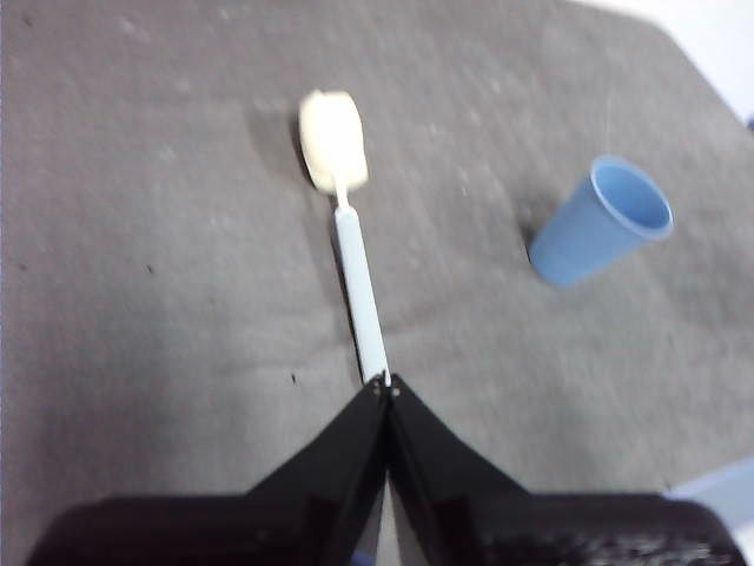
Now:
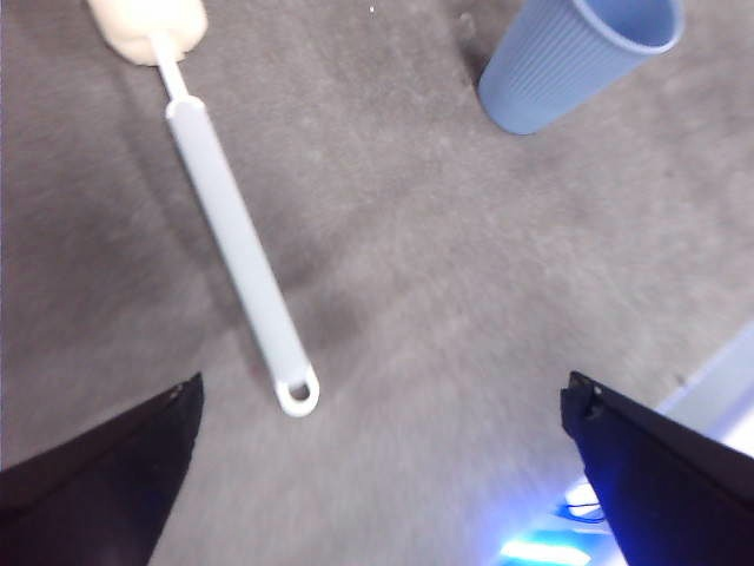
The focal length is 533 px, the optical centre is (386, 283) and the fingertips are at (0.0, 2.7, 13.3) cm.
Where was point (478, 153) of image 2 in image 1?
[524, 288]
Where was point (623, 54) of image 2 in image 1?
[631, 236]
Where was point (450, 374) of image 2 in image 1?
[484, 422]
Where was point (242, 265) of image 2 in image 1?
[361, 307]
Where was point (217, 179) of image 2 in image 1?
[356, 256]
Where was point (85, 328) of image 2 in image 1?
[259, 320]
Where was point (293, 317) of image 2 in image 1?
[383, 350]
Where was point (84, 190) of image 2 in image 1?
[275, 246]
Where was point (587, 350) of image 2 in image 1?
[592, 441]
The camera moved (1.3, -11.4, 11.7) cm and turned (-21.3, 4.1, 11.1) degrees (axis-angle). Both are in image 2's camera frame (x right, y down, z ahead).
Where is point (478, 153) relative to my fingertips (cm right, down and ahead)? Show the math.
Same point in image 1: (524, 288)
Lens distortion: small
Without the rotation = (524, 288) rotated by (21.3, -4.1, -11.1) degrees = (471, 58)
Disparity in y = 58 - 153 = -95 px
Pixels from centre = 58 - 283 = -225 px
Depth = (focal length * move down - pixels from centre * move ahead) / disparity = (533 * (-11.4) - (-225) * 11.7) / (-95) = (-6076.2 - (-2632.5)) / (-95) = -3443.7 / (-95) = 36.2 cm
Right of the camera = (x - centre x) * depth / focal length = (478 - 386) * 36.2 / 533 = 6.2 cm
Down from the camera = (y - centre y) * depth / focal length = (153 - 283) * 36.2 / 533 = -8.8 cm
From the fingertips = (right, down, depth) - fingertips = (6.2, -8.8, 36.2) - (0.0, 2.7, 13.3) = (6.2, -11.5, 22.9) cm
Is that point where the fingertips would close? no
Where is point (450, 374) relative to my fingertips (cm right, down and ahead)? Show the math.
Same point in image 1: (484, 422)
Lens distortion: small
Without the rotation = (484, 422) rotated by (21.3, -4.1, -11.1) degrees = (448, 204)
Disparity in y = 204 - 374 = -170 px
Pixels from centre = 204 - 283 = -79 px
Depth = (focal length * move down - pixels from centre * move ahead) / disparity = (533 * (-11.4) - (-79) * 11.7) / (-170) = (-6076.2 - (-924.3)) / (-170) = -5151.9 / (-170) = 30.3 cm
Right of the camera = (x - centre x) * depth / focal length = (450 - 386) * 30.3 / 533 = 3.6 cm
Down from the camera = (y - centre y) * depth / focal length = (374 - 283) * 30.3 / 533 = 5.2 cm
From the fingertips = (right, down, depth) - fingertips = (3.6, 5.2, 30.3) - (0.0, 2.7, 13.3) = (3.6, 2.5, 17.0) cm
Is that point where the fingertips would close? no
